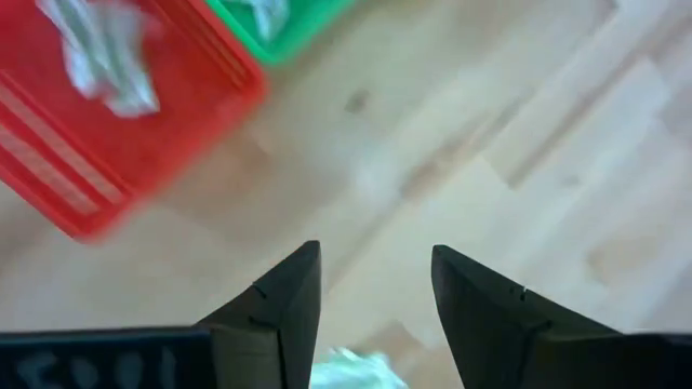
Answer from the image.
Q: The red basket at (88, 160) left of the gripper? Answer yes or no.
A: Yes.
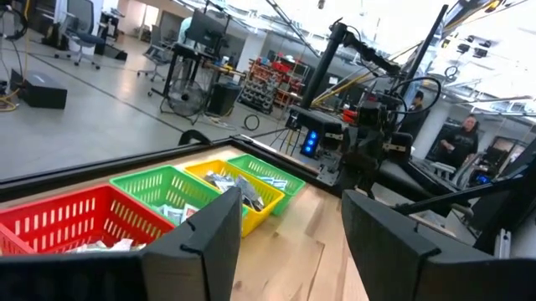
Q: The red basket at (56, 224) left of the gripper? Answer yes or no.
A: Yes.
